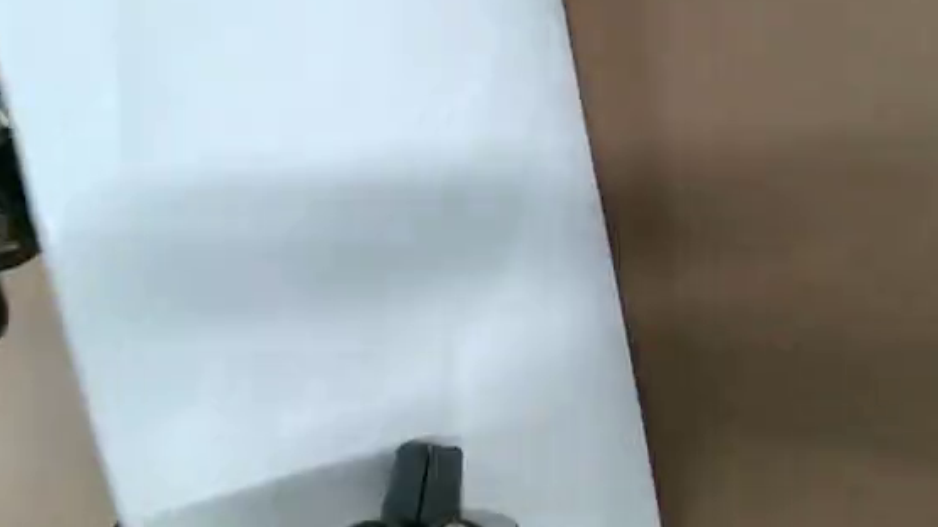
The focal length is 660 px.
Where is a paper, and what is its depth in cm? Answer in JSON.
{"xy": [318, 176], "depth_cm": 14.4}
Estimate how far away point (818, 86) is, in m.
0.161
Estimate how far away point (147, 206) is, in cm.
12.7
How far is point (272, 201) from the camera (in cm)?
13.9
